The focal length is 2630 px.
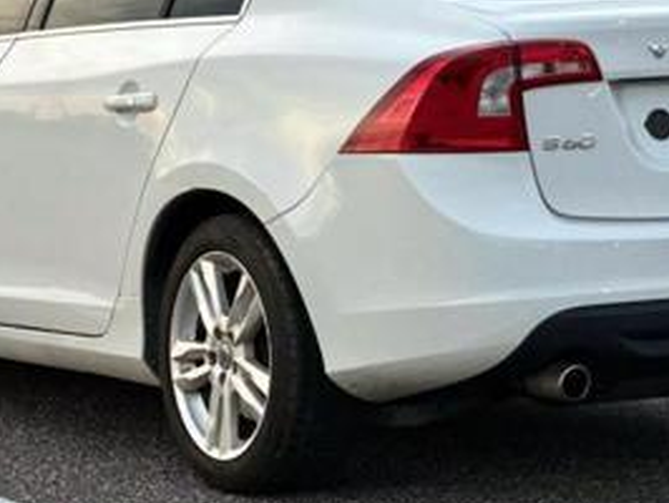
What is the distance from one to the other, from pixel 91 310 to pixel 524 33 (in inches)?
61.6

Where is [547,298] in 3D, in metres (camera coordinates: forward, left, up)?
(5.90, -0.48, -0.10)

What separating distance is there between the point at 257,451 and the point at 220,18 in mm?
1126

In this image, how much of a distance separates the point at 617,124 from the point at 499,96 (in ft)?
0.98

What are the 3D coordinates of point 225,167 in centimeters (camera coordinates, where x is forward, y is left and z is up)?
(633, 26, 20)

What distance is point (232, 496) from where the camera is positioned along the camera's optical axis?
643 cm

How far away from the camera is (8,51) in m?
7.39

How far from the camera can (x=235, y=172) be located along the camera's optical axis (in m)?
6.30

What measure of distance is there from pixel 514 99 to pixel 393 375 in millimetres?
689

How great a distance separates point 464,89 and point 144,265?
116 centimetres

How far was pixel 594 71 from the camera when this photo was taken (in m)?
6.00

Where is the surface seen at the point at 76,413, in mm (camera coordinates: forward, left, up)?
(7728, 755, -475)

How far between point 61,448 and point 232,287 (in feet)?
3.20

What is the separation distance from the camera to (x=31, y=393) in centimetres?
811

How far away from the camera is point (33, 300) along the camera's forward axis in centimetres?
713

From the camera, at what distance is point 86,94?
693 centimetres

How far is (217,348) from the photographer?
254 inches

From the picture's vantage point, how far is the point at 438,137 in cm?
593
